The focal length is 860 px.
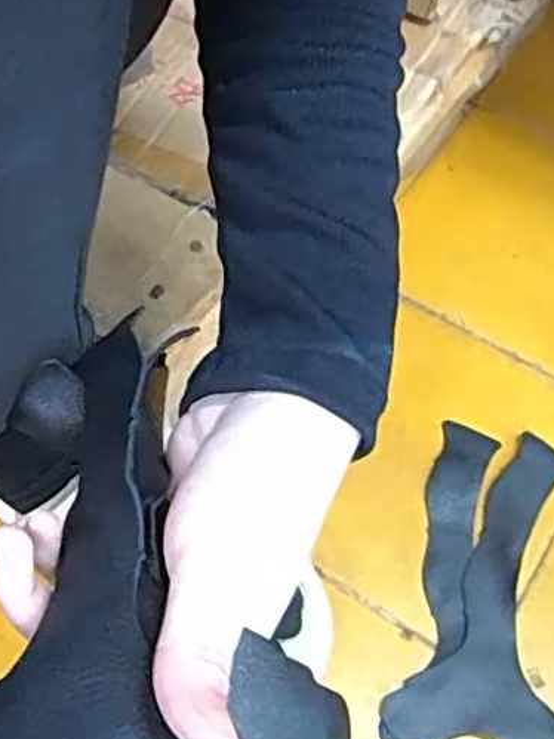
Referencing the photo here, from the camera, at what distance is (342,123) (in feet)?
0.936

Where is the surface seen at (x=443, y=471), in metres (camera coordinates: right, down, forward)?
(0.100, 0.062, 0.527)

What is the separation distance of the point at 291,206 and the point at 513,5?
389 mm

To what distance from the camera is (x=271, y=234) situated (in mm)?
279

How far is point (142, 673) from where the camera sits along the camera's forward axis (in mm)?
211

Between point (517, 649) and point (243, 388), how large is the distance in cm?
29.3

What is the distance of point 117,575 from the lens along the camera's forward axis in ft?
0.763

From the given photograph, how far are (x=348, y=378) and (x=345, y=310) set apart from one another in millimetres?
22

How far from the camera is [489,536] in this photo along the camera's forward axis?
1.651ft

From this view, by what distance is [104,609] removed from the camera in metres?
0.226

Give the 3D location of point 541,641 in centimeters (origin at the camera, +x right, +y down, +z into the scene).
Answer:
(14.3, 14.9, 47.3)

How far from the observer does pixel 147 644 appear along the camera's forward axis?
8.51 inches

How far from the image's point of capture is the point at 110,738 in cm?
19.9

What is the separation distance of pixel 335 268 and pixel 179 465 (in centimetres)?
7.8

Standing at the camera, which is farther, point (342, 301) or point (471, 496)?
point (471, 496)

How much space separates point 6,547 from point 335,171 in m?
0.153

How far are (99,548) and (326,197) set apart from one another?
0.423ft

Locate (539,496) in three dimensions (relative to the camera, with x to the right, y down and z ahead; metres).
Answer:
(0.153, 0.076, 0.518)

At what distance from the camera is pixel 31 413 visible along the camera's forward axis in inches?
12.77
